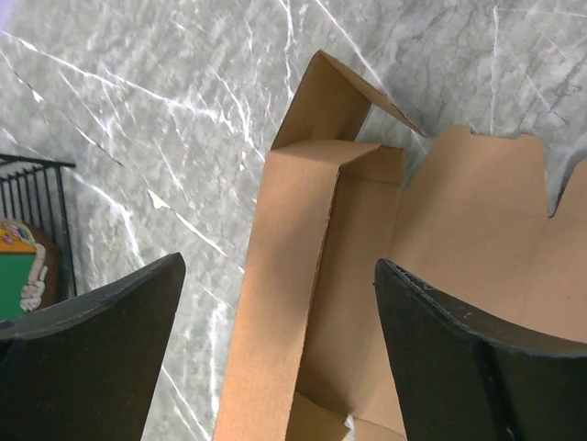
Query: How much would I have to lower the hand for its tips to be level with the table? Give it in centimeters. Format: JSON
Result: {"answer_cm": 12.8}
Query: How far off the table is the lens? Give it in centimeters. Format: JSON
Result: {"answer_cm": 26.6}
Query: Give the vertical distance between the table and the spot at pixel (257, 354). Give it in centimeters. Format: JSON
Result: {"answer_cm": 10.0}
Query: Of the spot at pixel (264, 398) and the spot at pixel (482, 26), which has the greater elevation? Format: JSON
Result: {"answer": "spot at pixel (264, 398)"}
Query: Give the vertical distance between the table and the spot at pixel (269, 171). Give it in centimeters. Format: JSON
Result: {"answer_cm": 9.9}
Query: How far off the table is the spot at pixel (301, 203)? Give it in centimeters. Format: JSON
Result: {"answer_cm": 10.2}
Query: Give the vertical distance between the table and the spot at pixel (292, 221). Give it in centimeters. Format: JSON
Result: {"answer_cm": 10.1}
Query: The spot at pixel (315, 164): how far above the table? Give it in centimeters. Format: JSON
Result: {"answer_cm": 10.3}
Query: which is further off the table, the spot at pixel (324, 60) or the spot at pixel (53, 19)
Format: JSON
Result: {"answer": "spot at pixel (324, 60)"}
